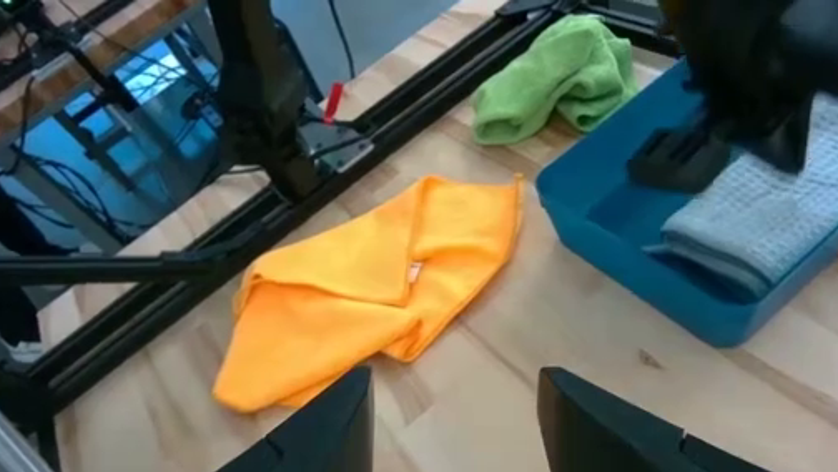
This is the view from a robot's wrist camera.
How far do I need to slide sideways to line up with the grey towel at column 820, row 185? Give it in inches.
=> Right: 10.5 in.
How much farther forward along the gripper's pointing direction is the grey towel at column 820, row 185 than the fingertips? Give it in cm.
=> 27.8 cm.
